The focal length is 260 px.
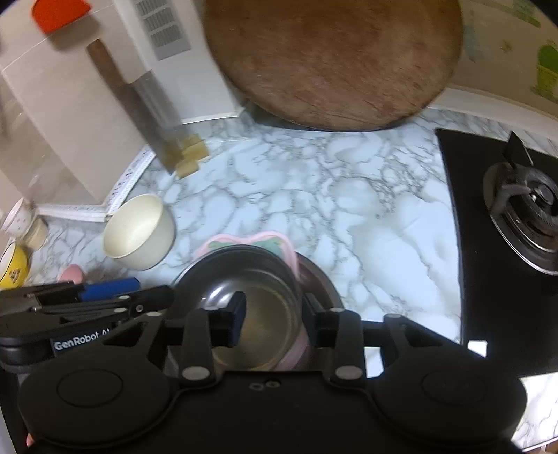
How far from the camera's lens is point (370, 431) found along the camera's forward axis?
0.038 metres

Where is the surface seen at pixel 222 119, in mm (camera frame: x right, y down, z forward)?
(-97, -221, 446)

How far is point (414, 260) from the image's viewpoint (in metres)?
0.266

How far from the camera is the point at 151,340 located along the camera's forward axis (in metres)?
0.070

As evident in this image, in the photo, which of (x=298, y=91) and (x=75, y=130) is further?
(x=298, y=91)

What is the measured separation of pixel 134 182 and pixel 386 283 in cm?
41.3

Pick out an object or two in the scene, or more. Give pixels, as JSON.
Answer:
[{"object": "pink plate", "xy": [244, 241]}, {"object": "steel plate", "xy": [324, 283]}]

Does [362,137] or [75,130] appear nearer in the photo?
[75,130]

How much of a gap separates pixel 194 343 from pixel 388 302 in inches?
9.13

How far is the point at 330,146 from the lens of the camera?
1.338 ft

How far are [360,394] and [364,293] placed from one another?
0.227 metres

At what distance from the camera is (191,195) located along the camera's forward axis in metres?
0.418

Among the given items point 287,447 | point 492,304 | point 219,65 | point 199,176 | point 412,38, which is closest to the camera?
point 287,447

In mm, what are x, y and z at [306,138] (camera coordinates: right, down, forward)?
(58, -175, 434)

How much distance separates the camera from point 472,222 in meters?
0.264

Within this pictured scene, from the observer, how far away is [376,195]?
0.331 m

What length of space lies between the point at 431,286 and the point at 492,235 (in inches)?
4.68

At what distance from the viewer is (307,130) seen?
0.448 metres
